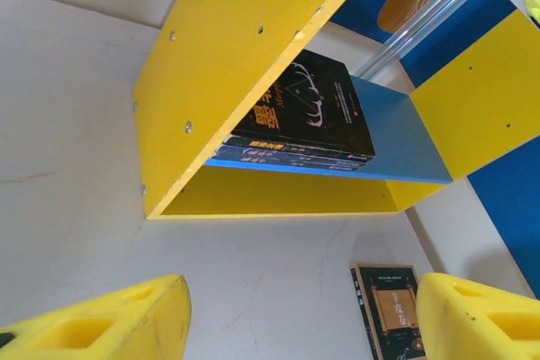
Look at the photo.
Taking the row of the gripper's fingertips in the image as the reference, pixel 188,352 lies below it.
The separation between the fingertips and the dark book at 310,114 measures 13 inches.
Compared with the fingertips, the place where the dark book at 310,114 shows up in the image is higher.
